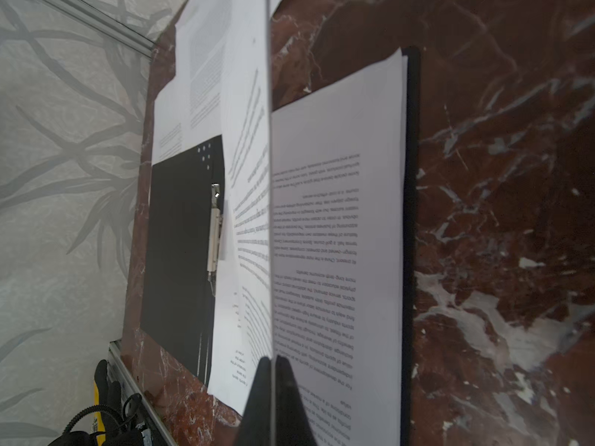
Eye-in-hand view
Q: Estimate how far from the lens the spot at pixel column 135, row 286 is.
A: approx. 50.7 centimetres
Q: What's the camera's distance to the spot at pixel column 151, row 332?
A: approx. 42.4 centimetres
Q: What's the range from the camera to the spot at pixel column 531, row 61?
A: approx. 14.6 centimetres
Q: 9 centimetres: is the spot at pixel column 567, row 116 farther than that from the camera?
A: yes
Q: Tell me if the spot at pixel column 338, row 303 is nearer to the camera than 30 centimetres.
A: yes
